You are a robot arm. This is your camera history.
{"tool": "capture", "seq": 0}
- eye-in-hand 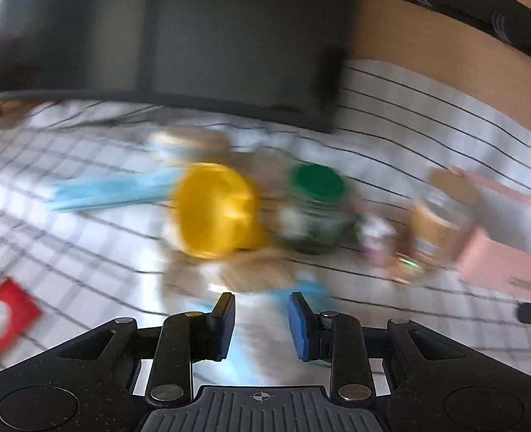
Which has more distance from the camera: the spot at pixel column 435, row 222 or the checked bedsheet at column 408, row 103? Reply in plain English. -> The checked bedsheet at column 408, row 103 sits farther back.
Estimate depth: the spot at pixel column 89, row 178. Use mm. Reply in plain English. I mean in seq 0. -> The spot at pixel column 89, row 178 sits about 328 millimetres away.
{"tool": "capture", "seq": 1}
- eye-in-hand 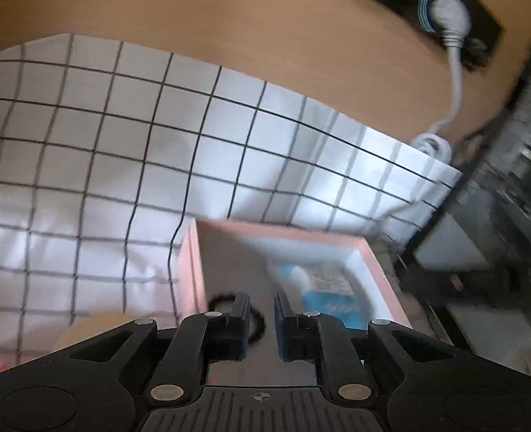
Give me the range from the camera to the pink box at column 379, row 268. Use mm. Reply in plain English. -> Estimated at 325 millimetres.
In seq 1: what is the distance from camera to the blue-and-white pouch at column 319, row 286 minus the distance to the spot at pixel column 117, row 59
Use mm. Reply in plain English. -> Around 74 millimetres, I think.
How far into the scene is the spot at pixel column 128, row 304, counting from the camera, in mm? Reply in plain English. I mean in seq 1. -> Approximately 256 millimetres.
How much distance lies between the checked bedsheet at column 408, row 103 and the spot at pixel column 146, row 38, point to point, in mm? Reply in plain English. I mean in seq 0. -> Just about 423 millimetres.
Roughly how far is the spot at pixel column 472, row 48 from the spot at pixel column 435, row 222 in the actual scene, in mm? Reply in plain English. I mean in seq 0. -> About 340 millimetres apart.
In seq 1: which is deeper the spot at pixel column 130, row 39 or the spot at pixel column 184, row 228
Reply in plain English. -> The spot at pixel column 184, row 228.
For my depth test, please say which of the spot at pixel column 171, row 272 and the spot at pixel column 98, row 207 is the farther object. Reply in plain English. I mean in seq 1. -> The spot at pixel column 171, row 272 is deeper.
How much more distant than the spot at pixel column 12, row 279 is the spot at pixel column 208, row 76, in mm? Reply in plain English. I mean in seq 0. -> by 154 millimetres
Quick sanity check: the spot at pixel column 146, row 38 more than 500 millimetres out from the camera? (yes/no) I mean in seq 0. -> no
